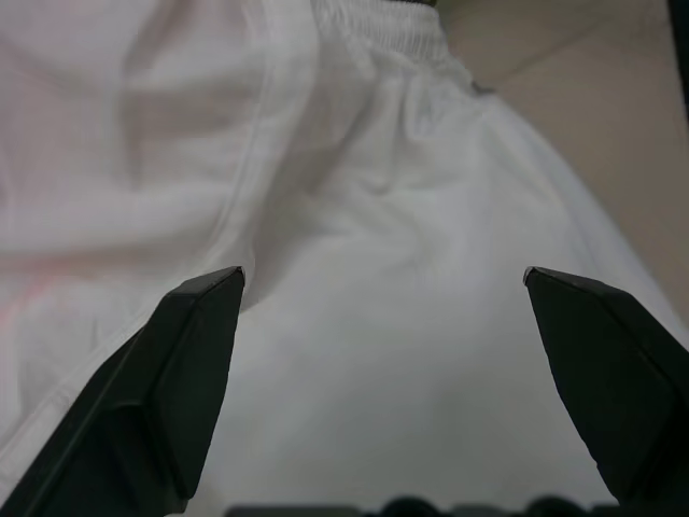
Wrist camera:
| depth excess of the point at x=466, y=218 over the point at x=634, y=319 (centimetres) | 13.5 |
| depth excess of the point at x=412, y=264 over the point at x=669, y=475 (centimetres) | 13.0 |
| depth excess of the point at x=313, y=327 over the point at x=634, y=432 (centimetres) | 10.3 |
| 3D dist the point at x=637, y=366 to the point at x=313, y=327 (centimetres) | 11.9 |
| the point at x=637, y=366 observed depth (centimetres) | 6.6 |
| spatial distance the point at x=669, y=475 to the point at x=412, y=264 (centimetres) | 13.4 |
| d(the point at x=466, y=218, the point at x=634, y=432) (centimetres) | 14.8 |
